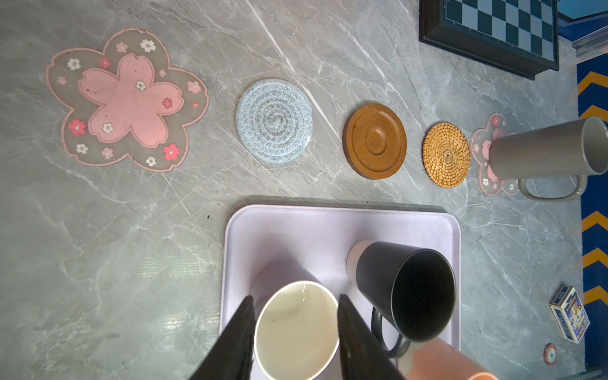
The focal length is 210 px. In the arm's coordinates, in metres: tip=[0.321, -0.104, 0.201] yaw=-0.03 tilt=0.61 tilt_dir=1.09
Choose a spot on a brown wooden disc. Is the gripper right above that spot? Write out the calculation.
Brown wooden disc: pixel (374, 140)
Going straight down, the gripper lands at: (251, 240)
Offset right in the image ≈ 0.186 m
Offset up in the image ≈ 0.136 m
Image right, in the arm's axes = (cos(yaw), sin(yaw)) = (cos(-0.03), sin(-0.03)) = (1.000, -0.030)
Image up, in the arm's axes = (-sin(yaw), cos(yaw)) = (0.030, 1.000)
Move = offset right × image right + offset up × image up = 0.186 × (1.000, -0.030) + 0.136 × (0.030, 1.000) = (0.190, 0.130) m
Target = tip + move = (0.321, -0.104) + (0.190, 0.130) = (0.511, 0.026) m
Distance to move = √(0.190² + 0.130²) = 0.230 m
Lined up (within 0.02 m)? 0.230 ≥ 0.02, so no
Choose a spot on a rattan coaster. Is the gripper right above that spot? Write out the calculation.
Rattan coaster: pixel (446, 155)
Going straight down, the gripper lands at: (251, 240)
Offset right in the image ≈ 0.335 m
Offset up in the image ≈ 0.123 m
Image right, in the arm's axes = (cos(yaw), sin(yaw)) = (cos(-0.03), sin(-0.03)) = (1.000, -0.030)
Image up, in the arm's axes = (-sin(yaw), cos(yaw)) = (0.030, 1.000)
Move = offset right × image right + offset up × image up = 0.335 × (1.000, -0.030) + 0.123 × (0.030, 1.000) = (0.339, 0.113) m
Target = tip + move = (0.321, -0.104) + (0.339, 0.113) = (0.660, 0.009) m
Distance to move = √(0.339² + 0.113²) = 0.357 m
Lined up (within 0.02 m)? 0.357 ≥ 0.02, so no
